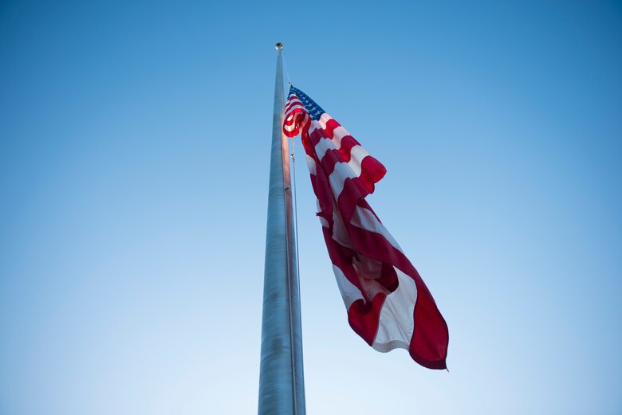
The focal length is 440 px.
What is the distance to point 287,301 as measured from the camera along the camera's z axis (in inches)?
199

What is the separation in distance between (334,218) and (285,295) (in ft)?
7.03

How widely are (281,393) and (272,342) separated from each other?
25.5 inches

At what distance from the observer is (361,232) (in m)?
6.33

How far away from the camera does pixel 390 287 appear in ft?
19.9

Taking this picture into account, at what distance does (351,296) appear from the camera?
228 inches

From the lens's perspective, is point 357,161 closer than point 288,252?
No

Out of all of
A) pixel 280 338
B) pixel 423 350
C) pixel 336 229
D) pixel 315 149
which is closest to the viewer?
pixel 280 338

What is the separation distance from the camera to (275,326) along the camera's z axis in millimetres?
4727

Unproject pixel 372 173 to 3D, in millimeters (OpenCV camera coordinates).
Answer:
(1156, -650, 8266)

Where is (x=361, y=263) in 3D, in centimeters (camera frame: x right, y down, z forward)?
(74, 82, 639)

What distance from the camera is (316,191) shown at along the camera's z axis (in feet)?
24.8

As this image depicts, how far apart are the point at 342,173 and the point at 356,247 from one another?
4.81ft

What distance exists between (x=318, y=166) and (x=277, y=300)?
3.40 m

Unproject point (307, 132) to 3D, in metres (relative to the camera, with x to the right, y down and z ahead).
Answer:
(-0.07, -1.55, 8.99)

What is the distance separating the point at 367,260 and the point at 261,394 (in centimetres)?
277

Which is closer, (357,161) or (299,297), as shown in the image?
(299,297)

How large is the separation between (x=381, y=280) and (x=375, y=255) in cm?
45

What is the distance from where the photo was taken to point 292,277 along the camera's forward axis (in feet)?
18.1

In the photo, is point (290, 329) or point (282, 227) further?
point (282, 227)

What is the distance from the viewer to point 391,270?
6.10m

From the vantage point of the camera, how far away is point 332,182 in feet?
23.8

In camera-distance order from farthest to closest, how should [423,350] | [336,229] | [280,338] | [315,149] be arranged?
[315,149] > [336,229] > [423,350] > [280,338]
